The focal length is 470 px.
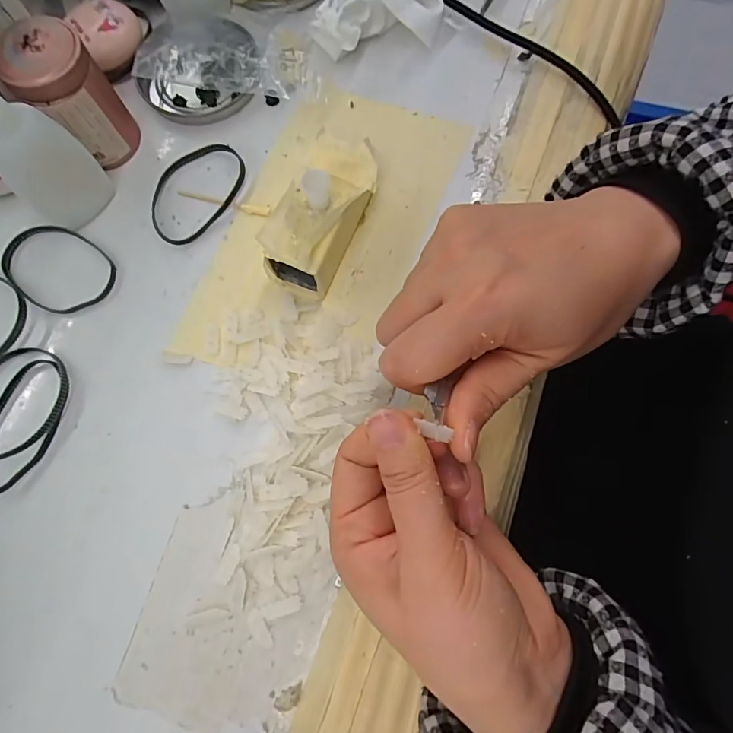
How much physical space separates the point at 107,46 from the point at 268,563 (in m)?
0.328

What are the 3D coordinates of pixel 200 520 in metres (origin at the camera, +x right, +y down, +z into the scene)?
(-0.084, 0.078, 0.239)

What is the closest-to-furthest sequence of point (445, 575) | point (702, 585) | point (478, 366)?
point (445, 575)
point (478, 366)
point (702, 585)

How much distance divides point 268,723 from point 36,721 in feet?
0.359

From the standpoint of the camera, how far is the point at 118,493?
24.5cm

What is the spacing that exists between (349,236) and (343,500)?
15.6 cm

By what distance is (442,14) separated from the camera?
0.307 metres

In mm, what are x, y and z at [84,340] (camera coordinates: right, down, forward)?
(-159, -15, 265)

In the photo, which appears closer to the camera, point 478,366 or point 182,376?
point 478,366

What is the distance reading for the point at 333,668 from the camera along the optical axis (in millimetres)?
216

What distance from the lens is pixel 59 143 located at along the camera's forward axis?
253mm

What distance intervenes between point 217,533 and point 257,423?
58 millimetres

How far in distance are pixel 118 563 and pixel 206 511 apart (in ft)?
0.162

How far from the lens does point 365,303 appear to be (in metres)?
0.268

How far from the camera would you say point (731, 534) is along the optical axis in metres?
0.262

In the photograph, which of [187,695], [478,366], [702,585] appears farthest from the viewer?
[702,585]

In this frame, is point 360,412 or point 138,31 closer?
point 360,412

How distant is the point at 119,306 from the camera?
27.1 cm

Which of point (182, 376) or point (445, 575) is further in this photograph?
point (182, 376)

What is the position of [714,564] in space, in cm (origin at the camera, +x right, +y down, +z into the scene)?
(19.2, 10.9, 25.8)

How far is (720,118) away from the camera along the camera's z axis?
0.248 m

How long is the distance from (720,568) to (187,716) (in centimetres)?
28.3

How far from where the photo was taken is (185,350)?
10.33 inches
